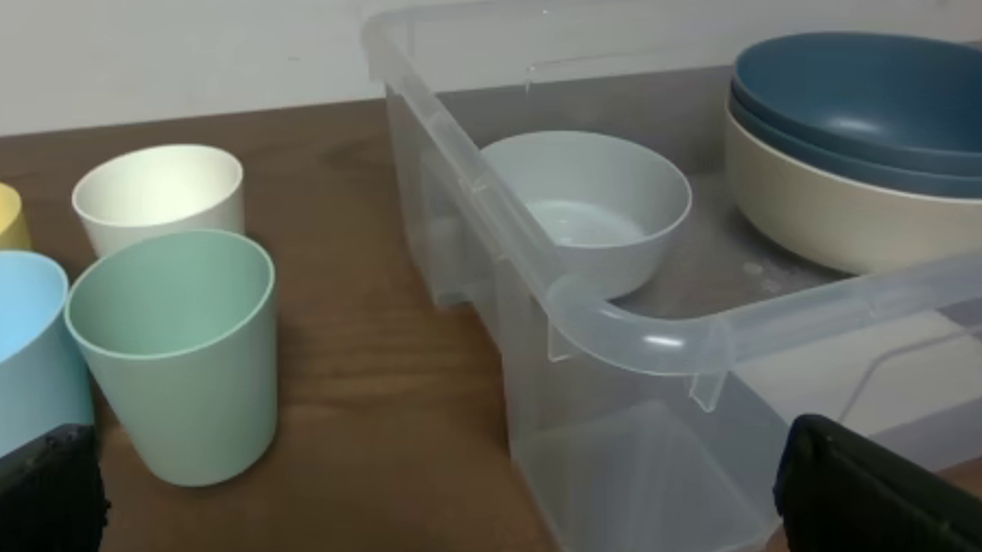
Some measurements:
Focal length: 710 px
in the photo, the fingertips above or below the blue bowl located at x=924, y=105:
Below
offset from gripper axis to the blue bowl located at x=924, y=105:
Right by 294mm and down by 57mm
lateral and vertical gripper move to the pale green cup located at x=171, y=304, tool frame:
Left by 111mm and down by 102mm
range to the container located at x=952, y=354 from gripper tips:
206mm
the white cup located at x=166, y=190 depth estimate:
365mm
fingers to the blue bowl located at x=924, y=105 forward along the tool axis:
329mm
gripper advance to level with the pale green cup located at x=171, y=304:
187mm
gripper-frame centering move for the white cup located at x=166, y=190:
Left by 133mm and down by 81mm
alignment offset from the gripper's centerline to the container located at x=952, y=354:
Right by 164mm and down by 65mm
